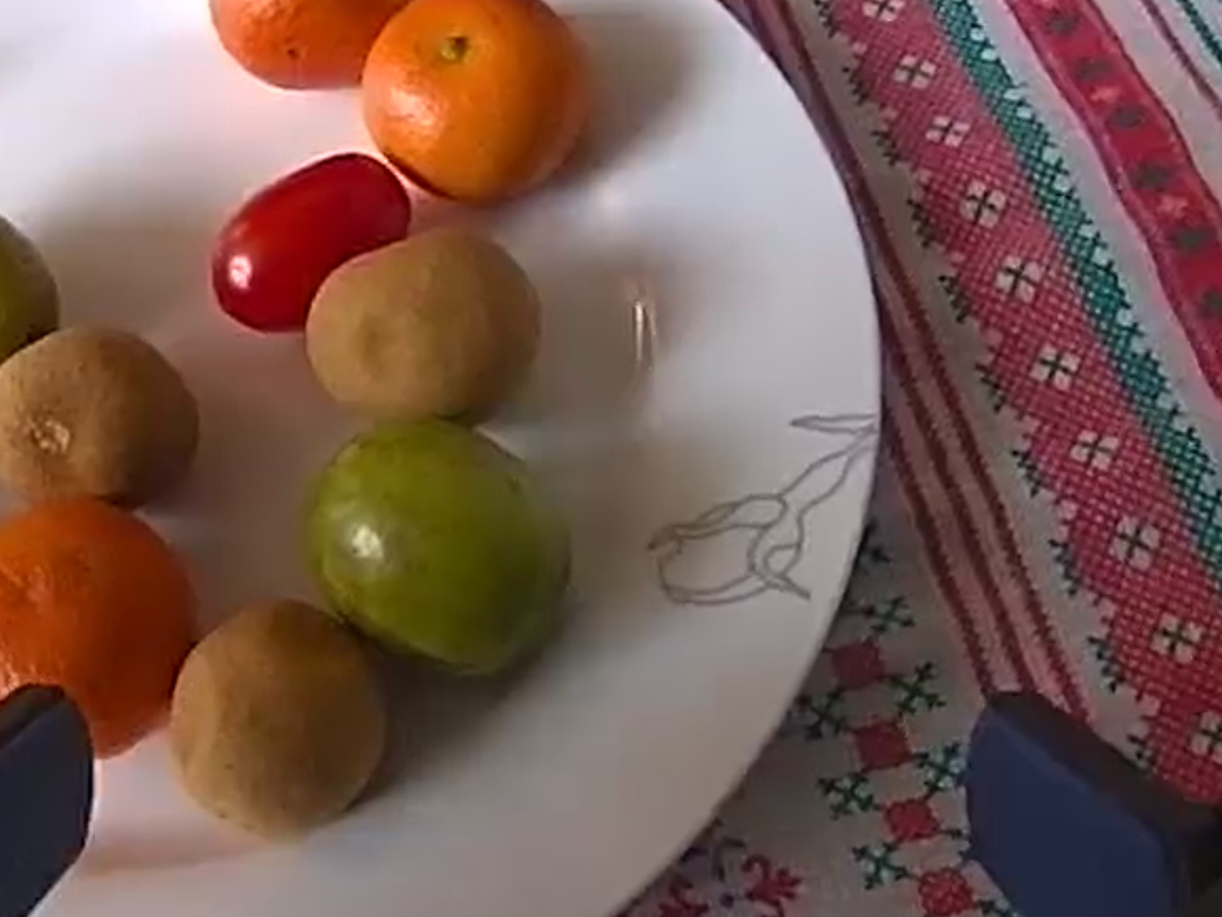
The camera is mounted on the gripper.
Quick check: is the green fruit at x=439, y=547 more than 10 mm wide? Reply YES or NO.
Answer:
YES
Quick one: in the image, is the white plate at x=28, y=62 right of the red cherry tomato at x=344, y=205 or left of it?
Answer:
left
left or right: which way does the kiwi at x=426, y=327 go to reach the white plate at x=28, y=62?
Answer:
left
When the white plate at x=28, y=62 is moved to the red cherry tomato at x=344, y=205, is the motion up or down in the image?
Answer:
down
